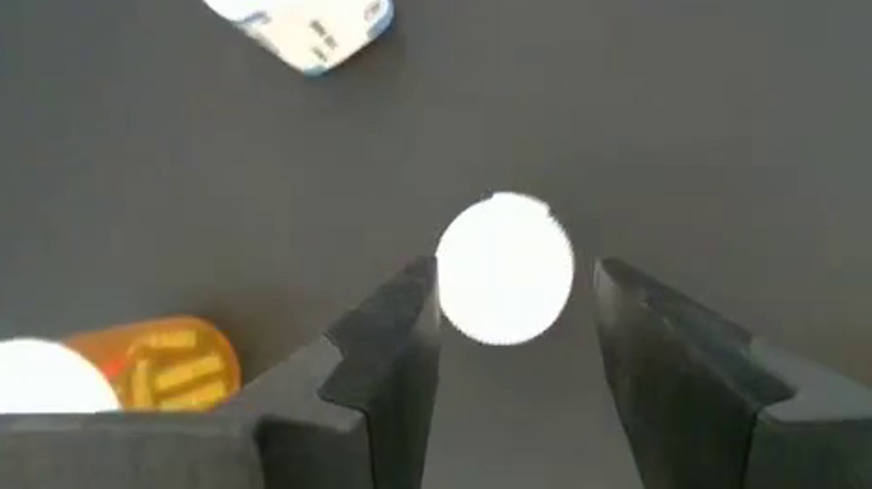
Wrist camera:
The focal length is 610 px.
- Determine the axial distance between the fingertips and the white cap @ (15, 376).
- 0.8 centimetres
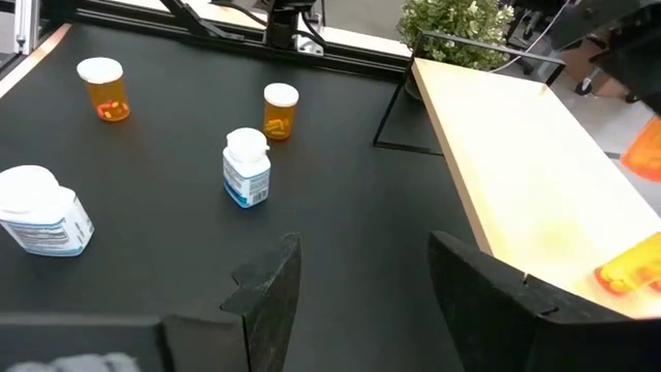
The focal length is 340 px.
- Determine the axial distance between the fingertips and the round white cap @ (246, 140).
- 24.8 centimetres
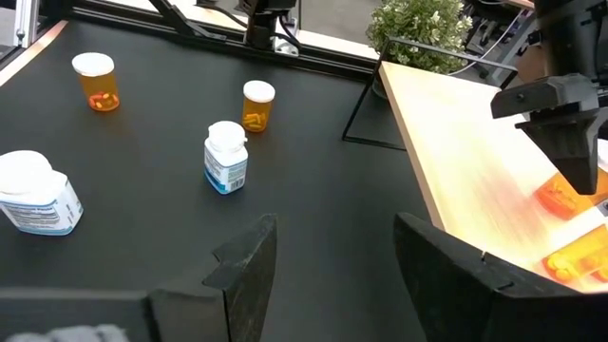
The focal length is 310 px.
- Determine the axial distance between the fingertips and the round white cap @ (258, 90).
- 36.2 centimetres
